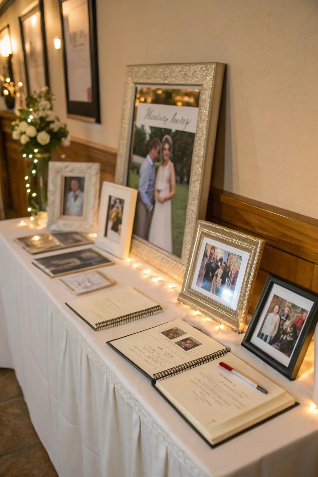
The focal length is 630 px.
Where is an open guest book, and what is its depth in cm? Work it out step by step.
Location: (202, 379)
Opposite edges: (117, 338), (269, 418)
Apparent span = √((269 − 117)² + (418 − 338)²) = 172 px
True span ≈ 37.0 cm
Distance = focal length × true span ÷ apparent span = 630 × 37.0 ÷ 172 = 135.5 cm
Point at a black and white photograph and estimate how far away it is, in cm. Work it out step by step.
Location: (71, 262)
Opposite edges: (35, 265), (110, 260)
Apparent span = √((110 − 35)² + (265 − 260)²) = 75 px
True span ≈ 22.4 cm
Distance = focal length × true span ÷ apparent span = 630 × 22.4 ÷ 75 = 188.2 cm
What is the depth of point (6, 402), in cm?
217.3
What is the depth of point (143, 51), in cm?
193.4
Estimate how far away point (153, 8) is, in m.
1.85
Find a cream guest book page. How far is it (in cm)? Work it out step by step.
Location: (165, 346)
Opposite edges: (111, 346), (229, 350)
Apparent span = √((229 − 111)² + (350 − 346)²) = 118 px
True span ≈ 27.2 cm
Distance = focal length × true span ÷ apparent span = 630 × 27.2 ÷ 118 = 145.2 cm
